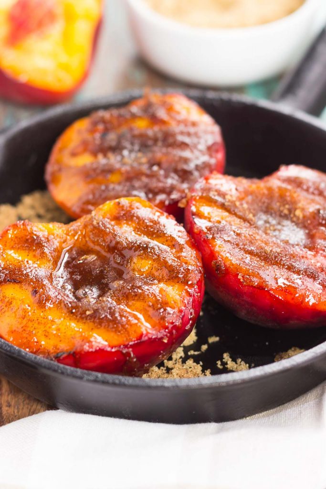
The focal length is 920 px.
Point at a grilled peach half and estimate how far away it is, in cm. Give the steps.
Location: (135, 154)
Edge pixels: (45, 178), (220, 132)
Size in pixels = √((220 − 45)² + (178 − 132)²) = 181 px
Physical size ≈ 7.0 cm
Depth = focal length × physical size ÷ size in pixels = 920 × 7.0 ÷ 181 = 35.6 cm
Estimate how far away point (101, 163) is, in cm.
35.3
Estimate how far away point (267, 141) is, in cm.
39.4
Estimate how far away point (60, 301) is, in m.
0.29
